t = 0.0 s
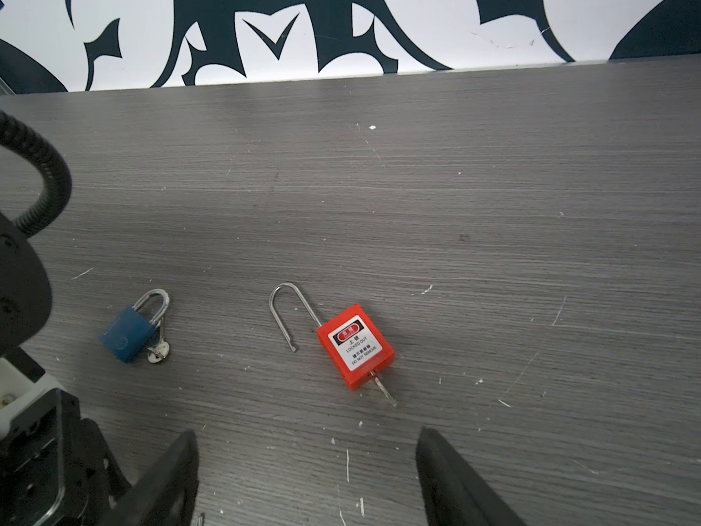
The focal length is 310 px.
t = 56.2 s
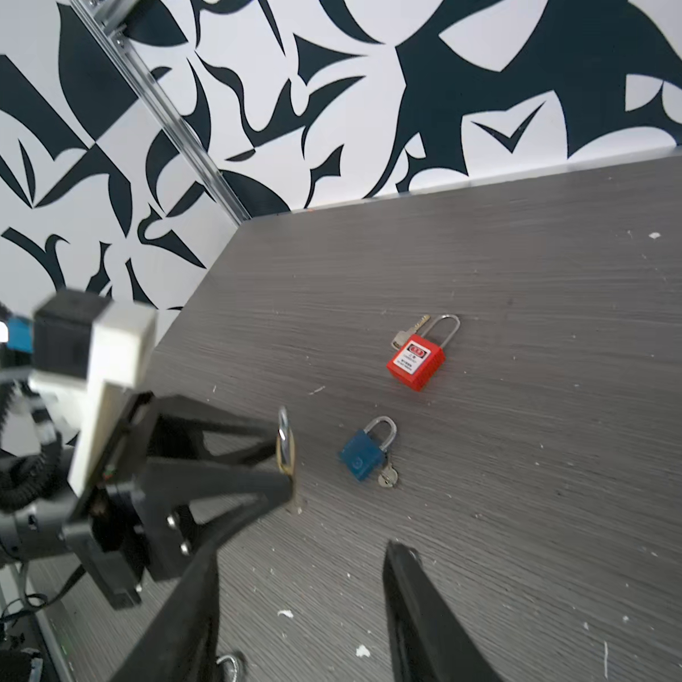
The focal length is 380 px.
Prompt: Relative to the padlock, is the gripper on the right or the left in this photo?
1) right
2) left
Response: 2

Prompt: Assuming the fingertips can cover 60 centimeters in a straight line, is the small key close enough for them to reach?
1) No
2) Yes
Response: 2

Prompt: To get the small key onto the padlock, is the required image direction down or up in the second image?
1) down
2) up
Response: 1

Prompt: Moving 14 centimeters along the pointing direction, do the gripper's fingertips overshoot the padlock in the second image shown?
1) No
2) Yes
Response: 1

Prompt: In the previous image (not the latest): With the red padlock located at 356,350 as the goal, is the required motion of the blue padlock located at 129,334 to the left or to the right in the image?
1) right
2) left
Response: 1

